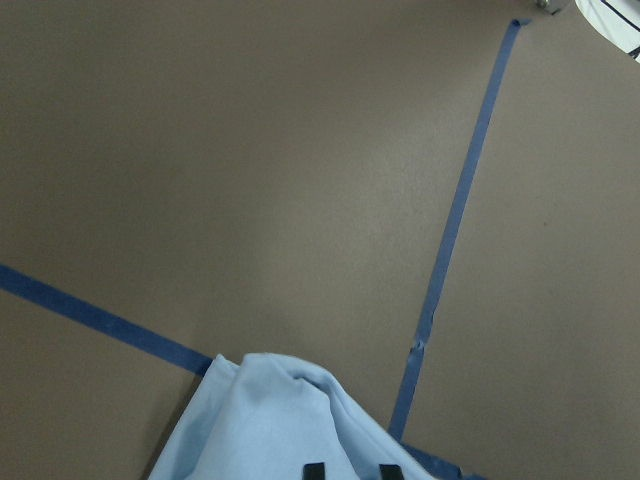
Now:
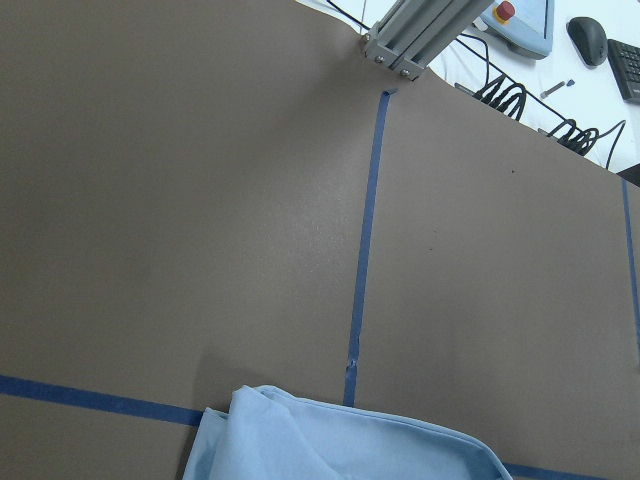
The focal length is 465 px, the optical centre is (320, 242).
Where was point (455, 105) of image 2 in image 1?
[603, 56]
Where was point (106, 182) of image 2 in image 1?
[150, 55]
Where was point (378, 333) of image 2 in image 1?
[459, 314]
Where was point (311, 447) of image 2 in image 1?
[346, 439]
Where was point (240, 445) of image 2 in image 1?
[251, 412]
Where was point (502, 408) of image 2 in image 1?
[611, 450]
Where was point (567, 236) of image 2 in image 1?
out of view
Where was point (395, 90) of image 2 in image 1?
[528, 21]
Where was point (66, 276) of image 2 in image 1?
[78, 154]
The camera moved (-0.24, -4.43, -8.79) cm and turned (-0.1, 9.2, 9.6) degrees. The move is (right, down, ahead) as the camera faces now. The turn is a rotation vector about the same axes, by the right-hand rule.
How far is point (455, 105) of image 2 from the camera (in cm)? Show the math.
In image 1: (603, 56)
Lens distortion: small
With the camera's turn undone = (603, 56) rotated by (0.1, -9.2, -9.6) degrees = (478, 33)
Disparity in y = 33 - 105 = -72 px
Pixels from centre = 33 - 242 = -209 px
Depth = (focal length * move down - pixels from centre * move ahead) / disparity = (465 * (-4.43) - (-209) * (-8.79)) / (-72) = (-2059.95 - 1837.11) / (-72) = -3897.06 / (-72) = 54.1 cm
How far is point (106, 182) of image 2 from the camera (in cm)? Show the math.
In image 1: (150, 55)
Lens distortion: small
With the camera's turn undone = (150, 55) rotated by (0.1, -9.2, -9.6) degrees = (27, 79)
Disparity in y = 79 - 182 = -103 px
Pixels from centre = 79 - 242 = -163 px
Depth = (focal length * move down - pixels from centre * move ahead) / disparity = (465 * (-4.43) - (-163) * (-8.79)) / (-103) = (-2059.95 - 1432.77) / (-103) = -3492.72 / (-103) = 33.9 cm
